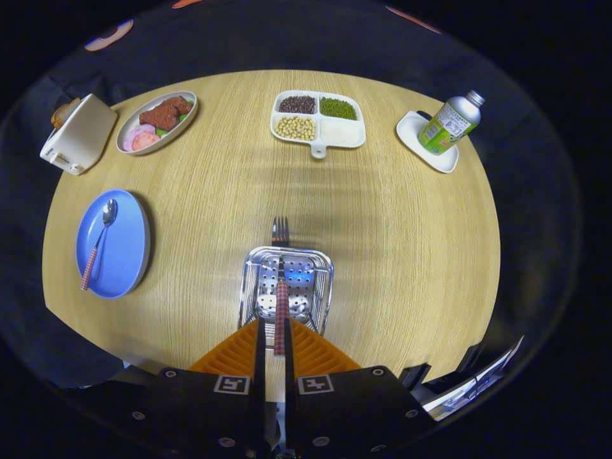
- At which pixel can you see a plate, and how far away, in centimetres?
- [123, 268], 23.0 cm
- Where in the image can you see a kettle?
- Kettle not found.
